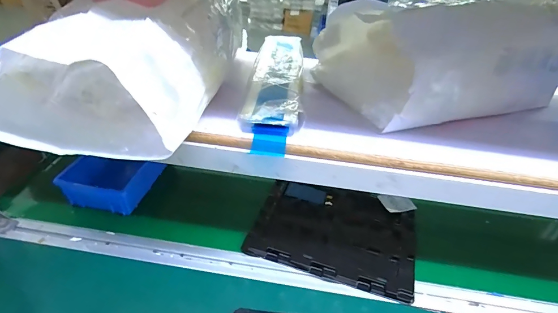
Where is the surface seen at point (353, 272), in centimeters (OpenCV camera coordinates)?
(11.7, 18.3, 51.8)

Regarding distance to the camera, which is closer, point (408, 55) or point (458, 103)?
point (408, 55)

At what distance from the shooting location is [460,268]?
0.562 metres

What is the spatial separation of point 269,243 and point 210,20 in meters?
0.355

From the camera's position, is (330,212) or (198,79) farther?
(330,212)

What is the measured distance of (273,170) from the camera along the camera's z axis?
0.420 m

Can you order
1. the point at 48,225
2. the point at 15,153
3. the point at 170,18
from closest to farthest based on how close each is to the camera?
the point at 170,18, the point at 48,225, the point at 15,153

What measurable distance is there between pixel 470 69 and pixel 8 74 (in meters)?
0.500

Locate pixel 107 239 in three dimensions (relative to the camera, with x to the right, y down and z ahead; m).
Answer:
(-0.287, 0.138, 0.549)

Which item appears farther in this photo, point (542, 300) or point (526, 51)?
point (542, 300)

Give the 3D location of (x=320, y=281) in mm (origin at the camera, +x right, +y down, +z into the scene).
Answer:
(64, 193, 509)

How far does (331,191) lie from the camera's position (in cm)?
65.8

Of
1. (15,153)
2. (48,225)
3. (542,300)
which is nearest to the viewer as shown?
(542,300)

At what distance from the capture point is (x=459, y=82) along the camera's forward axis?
0.409 metres

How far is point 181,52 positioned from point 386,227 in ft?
1.502

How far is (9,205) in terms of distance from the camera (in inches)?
26.82

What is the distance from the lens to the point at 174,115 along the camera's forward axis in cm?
35.9

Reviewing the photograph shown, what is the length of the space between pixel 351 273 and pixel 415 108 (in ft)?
0.893

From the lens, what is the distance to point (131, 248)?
0.544 meters

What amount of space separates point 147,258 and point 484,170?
0.499 m

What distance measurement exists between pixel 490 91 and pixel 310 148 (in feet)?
0.841

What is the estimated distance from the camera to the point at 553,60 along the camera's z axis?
17.95 inches

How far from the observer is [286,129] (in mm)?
419
